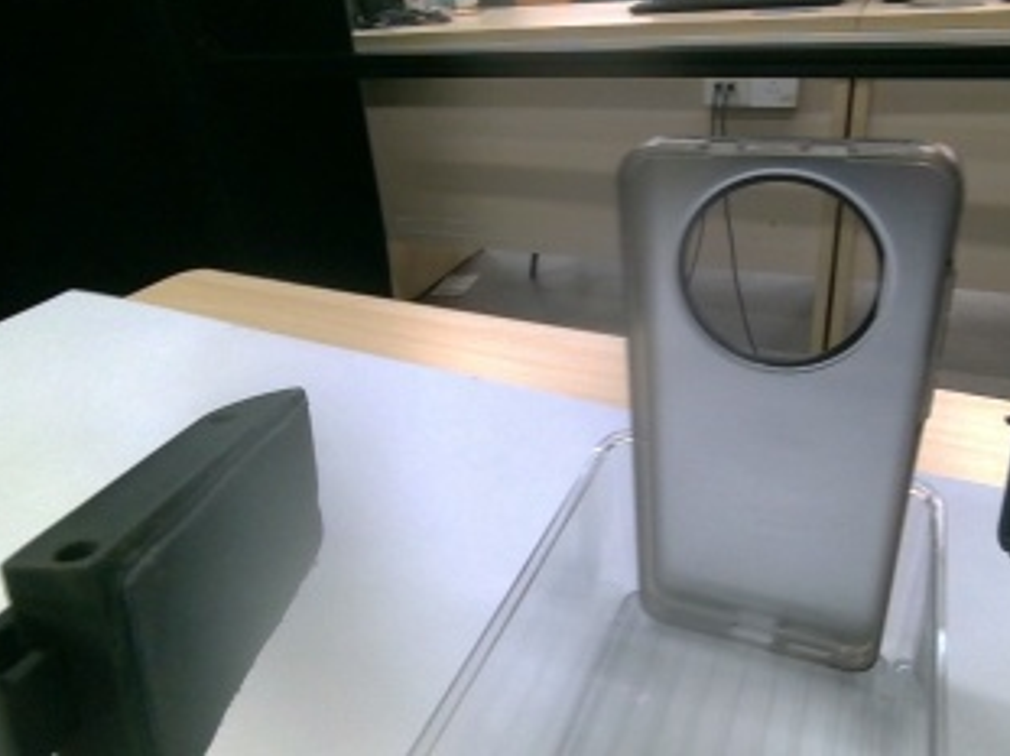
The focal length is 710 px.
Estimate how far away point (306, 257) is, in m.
1.414
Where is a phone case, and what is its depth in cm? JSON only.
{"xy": [774, 442], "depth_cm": 20.1}
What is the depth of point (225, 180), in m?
1.296
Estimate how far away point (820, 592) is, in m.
0.221
